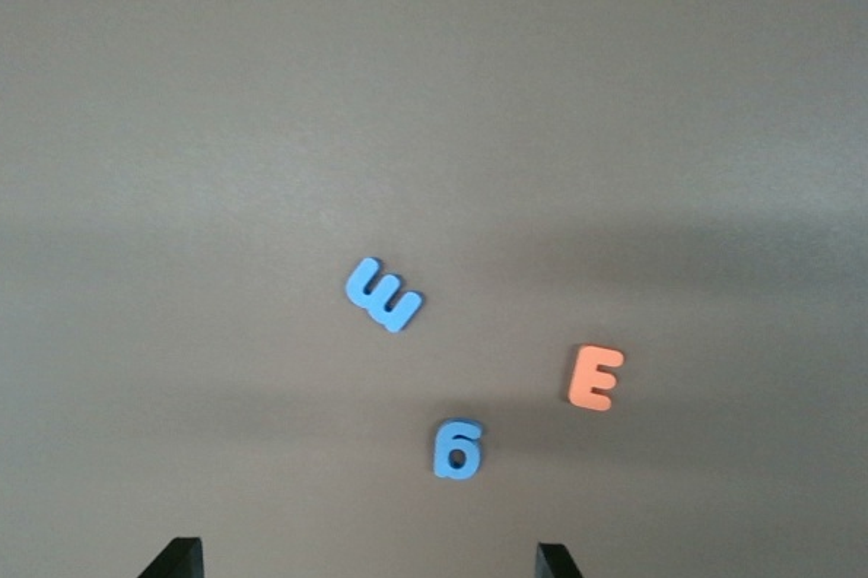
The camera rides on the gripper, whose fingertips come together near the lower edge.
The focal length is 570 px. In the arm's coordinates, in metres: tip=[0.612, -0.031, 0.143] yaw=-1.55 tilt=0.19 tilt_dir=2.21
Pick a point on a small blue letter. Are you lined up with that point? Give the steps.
Small blue letter: pixel (461, 434)
Going straight down, the gripper lands at: (428, 417)
Error right in the image ≈ 0.019 m
Error up in the image ≈ -0.006 m
Image right, in the arm's axes = (cos(yaw), sin(yaw)) = (cos(-1.55), sin(-1.55)) = (0.021, -1.000)
Image up, in the arm's axes = (-sin(yaw), cos(yaw)) = (1.000, 0.021)
Move = error right * image right + error up * image up = 0.019 * (0.021, -1.000) + (-0.006) * (1.000, 0.021) = (-0.006, -0.019) m
New position = tip + move = (0.612, -0.031) + (-0.006, -0.019) = (0.606, -0.050) m
Distance to move = sqrt((-0.006)^2 + (-0.019)^2) = 0.01992 m
Lined up (within 0.02 m)? 0.01992 < 0.02, so yes
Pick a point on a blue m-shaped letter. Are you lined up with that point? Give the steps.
Blue m-shaped letter: pixel (363, 295)
Going straight down, the gripper lands at: (428, 417)
Error right in the image ≈ -0.032 m
Error up in the image ≈ 0.068 m
Image right, in the arm's axes = (cos(yaw), sin(yaw)) = (cos(-1.55), sin(-1.55)) = (0.021, -1.000)
Image up, in the arm's axes = (-sin(yaw), cos(yaw)) = (1.000, 0.021)
Move = error right * image right + error up * image up = -0.032 * (0.021, -1.000) + 0.068 * (1.000, 0.021) = (0.067, 0.033) m
New position = tip + move = (0.612, -0.031) + (0.067, 0.033) = (0.679, 0.002) m
Distance to move = sqrt(0.067^2 + 0.033^2) = 0.075 m
Lined up (within 0.02 m)? 0.075 >= 0.02, so no
